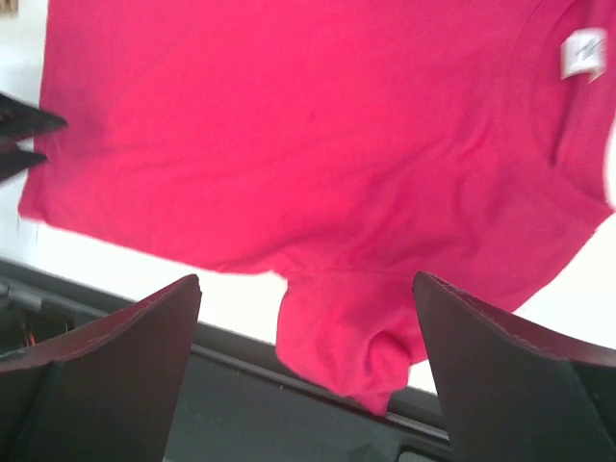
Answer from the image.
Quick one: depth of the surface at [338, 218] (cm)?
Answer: 32.5 centimetres
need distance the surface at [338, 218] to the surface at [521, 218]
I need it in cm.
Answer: 14.0 centimetres
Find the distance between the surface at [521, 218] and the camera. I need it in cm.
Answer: 27.2 centimetres
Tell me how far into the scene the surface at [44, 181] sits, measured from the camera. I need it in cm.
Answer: 47.3 centimetres
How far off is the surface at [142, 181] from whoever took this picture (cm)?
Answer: 41.1 centimetres
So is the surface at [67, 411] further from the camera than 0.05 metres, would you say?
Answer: yep
